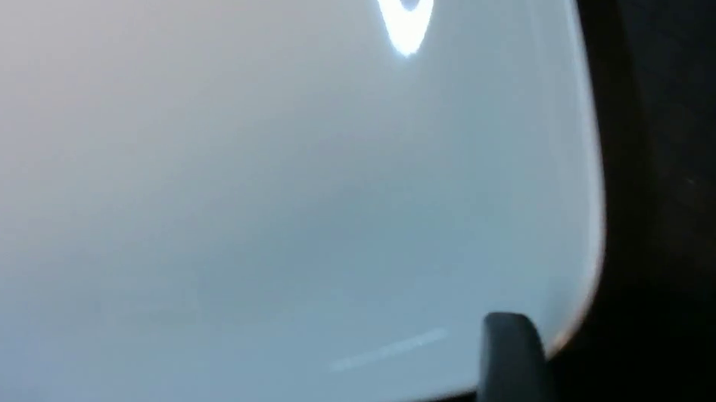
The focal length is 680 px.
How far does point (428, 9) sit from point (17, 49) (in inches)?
4.63

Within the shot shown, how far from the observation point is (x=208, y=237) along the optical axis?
0.580 ft

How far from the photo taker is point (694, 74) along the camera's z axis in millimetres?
139

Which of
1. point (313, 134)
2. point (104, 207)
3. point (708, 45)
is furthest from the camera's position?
point (104, 207)

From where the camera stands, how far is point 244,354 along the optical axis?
0.175 metres

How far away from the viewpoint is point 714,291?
140mm

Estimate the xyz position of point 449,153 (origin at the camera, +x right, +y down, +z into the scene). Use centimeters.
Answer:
(2.1, -1.1, 15.3)

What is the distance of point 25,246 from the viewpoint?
7.88 inches

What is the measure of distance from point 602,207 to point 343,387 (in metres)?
0.073

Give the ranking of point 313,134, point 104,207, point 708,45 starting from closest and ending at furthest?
1. point 708,45
2. point 313,134
3. point 104,207

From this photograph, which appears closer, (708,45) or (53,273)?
(708,45)

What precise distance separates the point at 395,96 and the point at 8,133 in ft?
0.379

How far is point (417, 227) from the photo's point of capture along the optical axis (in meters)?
0.157

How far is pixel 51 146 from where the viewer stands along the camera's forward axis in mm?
193

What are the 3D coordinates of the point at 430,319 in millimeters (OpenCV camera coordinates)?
(17, 27, 157)

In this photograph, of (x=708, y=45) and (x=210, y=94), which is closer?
(x=708, y=45)

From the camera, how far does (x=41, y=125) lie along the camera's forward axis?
193 millimetres

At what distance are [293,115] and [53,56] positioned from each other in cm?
7.5

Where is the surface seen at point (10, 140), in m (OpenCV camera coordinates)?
(-0.098, -0.017, 0.198)

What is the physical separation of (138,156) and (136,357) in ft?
0.179

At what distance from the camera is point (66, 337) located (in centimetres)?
19.8

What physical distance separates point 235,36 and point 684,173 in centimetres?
10.7
